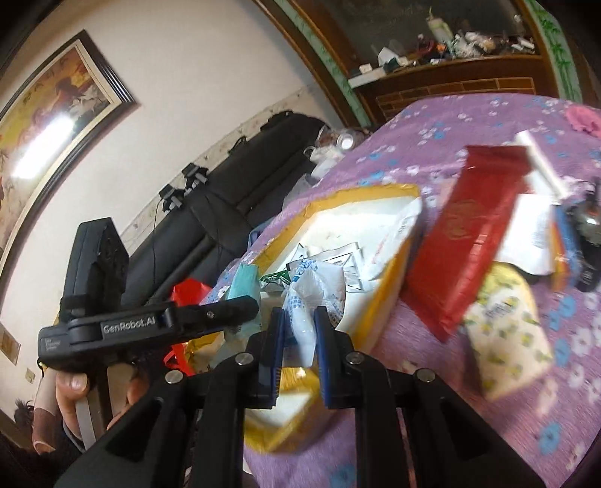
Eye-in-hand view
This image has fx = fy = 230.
the point at (363, 278) camera distance ... 23.5 centimetres
farther target (the point at (165, 95), the point at (358, 191)) ... the point at (165, 95)
the point at (205, 281) depth estimate ... 106.3 centimetres
camera range to the point at (214, 228) ... 111.6 centimetres
